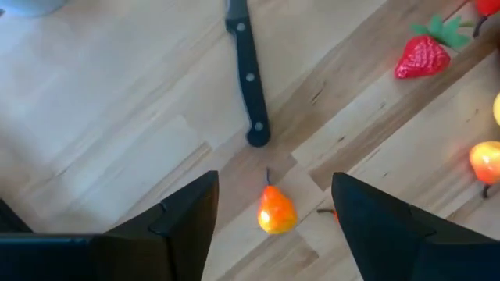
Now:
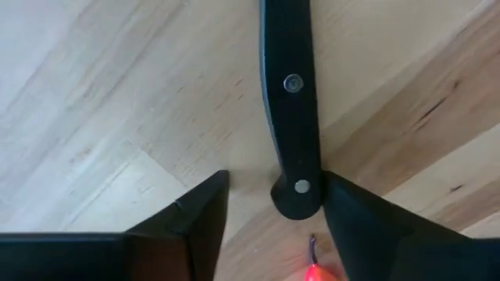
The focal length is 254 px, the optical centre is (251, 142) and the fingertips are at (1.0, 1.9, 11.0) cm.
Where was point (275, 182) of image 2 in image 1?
[246, 132]
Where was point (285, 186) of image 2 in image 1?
[251, 128]
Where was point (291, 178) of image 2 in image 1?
[253, 123]
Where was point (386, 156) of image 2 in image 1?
[300, 119]
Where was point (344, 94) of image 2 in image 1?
[275, 86]
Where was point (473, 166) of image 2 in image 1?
[346, 126]
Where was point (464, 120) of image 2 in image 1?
[334, 101]
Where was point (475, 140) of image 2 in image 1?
[342, 111]
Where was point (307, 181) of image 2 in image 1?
[261, 123]
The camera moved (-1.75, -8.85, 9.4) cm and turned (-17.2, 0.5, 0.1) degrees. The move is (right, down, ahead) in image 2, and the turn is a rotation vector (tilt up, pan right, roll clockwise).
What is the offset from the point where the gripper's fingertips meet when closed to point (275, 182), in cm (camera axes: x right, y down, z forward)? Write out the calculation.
In image 1: (246, 132)
Lens distortion: small
Corrected for the turn = (246, 132) rotated by (17.2, -0.5, -0.1) degrees = (243, 52)
Parallax in y = 52 - 182 = -130 px
Pixels from centre = 52 - 142 = -90 px
Depth = (focal length * move down - pixels from centre * move ahead) / parallax = (254 * (-8.85) - (-90) * 9.4) / (-130) = (-2247.9 - (-846)) / (-130) = -1401.9 / (-130) = 10.8 cm
Right of the camera = (x - centre x) * depth / focal length = (275 - 251) * 10.8 / 254 = 1.0 cm
Down from the camera = (y - centre y) * depth / focal length = (182 - 142) * 10.8 / 254 = 1.7 cm
Offset = (right, down, depth) - fingertips = (1.0, 1.7, 10.8) - (1.0, 1.9, 11.0) = (0.0, -0.2, -0.2) cm
Between the fingers? yes
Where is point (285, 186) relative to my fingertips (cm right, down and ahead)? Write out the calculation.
In image 1: (251, 128)
Lens distortion: small
Corrected for the turn = (251, 128) rotated by (17.2, -0.5, -0.1) degrees = (249, 48)
Parallax in y = 48 - 186 = -138 px
Pixels from centre = 48 - 142 = -94 px
Depth = (focal length * move down - pixels from centre * move ahead) / parallax = (254 * (-8.85) - (-94) * 9.4) / (-138) = (-2247.9 - (-883.6)) / (-138) = -1364.3 / (-138) = 9.9 cm
Right of the camera = (x - centre x) * depth / focal length = (285 - 251) * 9.9 / 254 = 1.3 cm
Down from the camera = (y - centre y) * depth / focal length = (186 - 142) * 9.9 / 254 = 1.7 cm
Offset = (right, down, depth) - fingertips = (1.3, 1.7, 9.9) - (1.0, 1.9, 11.0) = (0.3, -0.2, -1.1) cm
Between the fingers? yes
